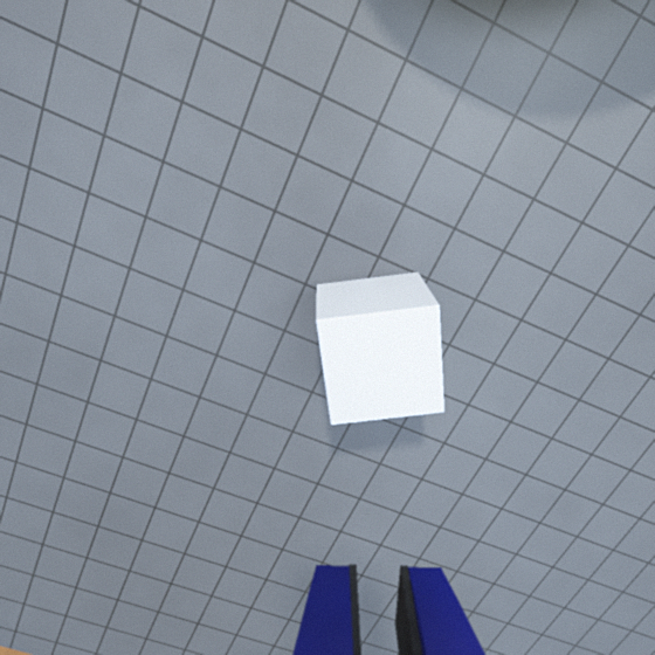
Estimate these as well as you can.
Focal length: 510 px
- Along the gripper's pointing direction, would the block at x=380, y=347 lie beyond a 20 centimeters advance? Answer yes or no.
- no
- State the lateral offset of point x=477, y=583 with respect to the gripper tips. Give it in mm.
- About 73 millimeters to the right.
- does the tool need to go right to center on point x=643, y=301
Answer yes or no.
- yes
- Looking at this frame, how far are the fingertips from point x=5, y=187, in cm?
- The fingertips are 20.3 centimeters from point x=5, y=187.
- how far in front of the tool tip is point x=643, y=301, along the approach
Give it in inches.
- Point x=643, y=301 is 5.4 inches ahead.
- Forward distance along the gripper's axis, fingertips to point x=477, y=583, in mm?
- Estimated 135 millimeters.
